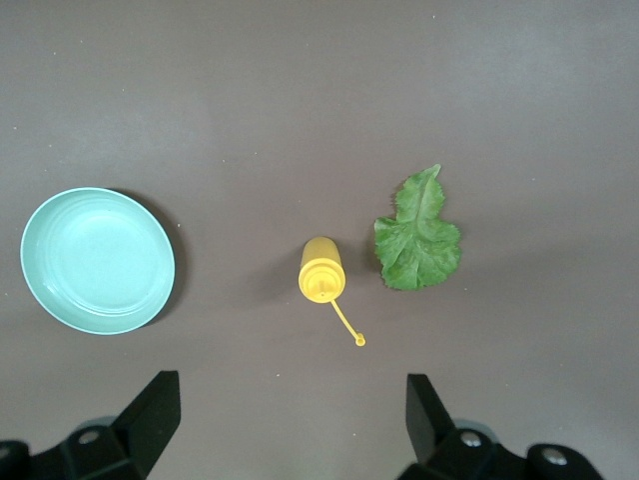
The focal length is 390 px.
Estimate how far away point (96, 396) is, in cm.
56.8
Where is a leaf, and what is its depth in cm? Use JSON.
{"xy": [417, 252], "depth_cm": 52.1}
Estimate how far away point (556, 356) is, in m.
0.565
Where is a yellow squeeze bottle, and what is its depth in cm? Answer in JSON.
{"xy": [322, 277], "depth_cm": 38.1}
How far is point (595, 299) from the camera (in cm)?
54.8
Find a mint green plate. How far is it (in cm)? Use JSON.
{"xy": [96, 254], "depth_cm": 51.9}
